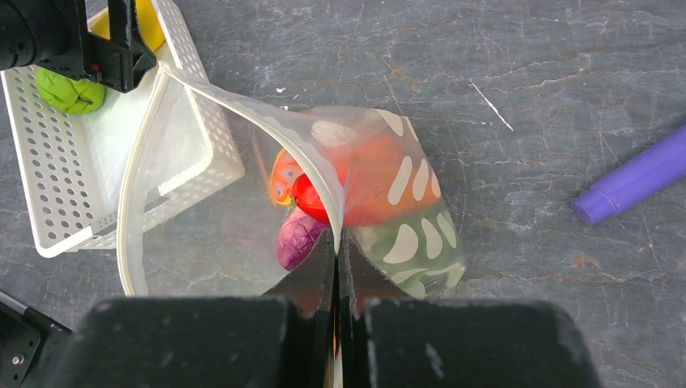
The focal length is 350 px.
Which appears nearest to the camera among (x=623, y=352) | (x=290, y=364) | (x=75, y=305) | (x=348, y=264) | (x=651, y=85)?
(x=290, y=364)

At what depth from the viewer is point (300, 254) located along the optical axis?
29.2 cm

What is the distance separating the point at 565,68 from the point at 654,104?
3.16 inches

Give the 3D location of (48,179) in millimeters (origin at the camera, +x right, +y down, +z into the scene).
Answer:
(-325, -17, 385)

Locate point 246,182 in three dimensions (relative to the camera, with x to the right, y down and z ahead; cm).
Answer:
(-10.5, -1.4, 38.8)

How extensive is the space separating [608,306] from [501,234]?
101 millimetres

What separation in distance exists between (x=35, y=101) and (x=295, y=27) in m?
0.33

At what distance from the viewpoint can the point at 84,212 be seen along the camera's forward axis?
40.5 cm

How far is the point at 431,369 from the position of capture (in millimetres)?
30

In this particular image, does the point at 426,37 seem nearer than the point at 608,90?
No

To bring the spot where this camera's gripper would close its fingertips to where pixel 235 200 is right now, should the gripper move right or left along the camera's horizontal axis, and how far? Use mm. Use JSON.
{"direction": "left", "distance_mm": 116}

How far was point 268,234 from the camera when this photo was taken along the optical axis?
0.37 meters

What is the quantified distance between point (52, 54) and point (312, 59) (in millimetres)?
249

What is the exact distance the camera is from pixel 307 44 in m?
0.41

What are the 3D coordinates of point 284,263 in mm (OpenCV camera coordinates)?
(-50, 60, 307)

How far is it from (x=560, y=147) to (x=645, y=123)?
73mm

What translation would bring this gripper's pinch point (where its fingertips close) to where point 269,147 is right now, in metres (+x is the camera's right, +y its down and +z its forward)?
(-0.077, -0.069, 0.233)

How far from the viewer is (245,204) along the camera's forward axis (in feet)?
1.26

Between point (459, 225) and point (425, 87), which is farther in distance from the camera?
point (425, 87)

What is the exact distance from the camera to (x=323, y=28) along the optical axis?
41.0 centimetres

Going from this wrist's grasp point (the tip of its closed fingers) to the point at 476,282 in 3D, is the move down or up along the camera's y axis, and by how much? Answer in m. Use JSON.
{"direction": "down", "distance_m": 0.064}

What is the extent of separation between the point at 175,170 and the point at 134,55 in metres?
0.13

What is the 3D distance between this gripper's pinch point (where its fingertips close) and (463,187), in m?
0.23

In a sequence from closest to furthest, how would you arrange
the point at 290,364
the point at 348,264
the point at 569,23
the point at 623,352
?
the point at 290,364 → the point at 348,264 → the point at 623,352 → the point at 569,23

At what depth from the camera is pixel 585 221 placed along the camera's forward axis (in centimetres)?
30.0

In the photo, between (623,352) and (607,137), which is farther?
(607,137)

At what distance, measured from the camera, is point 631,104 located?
1.043ft
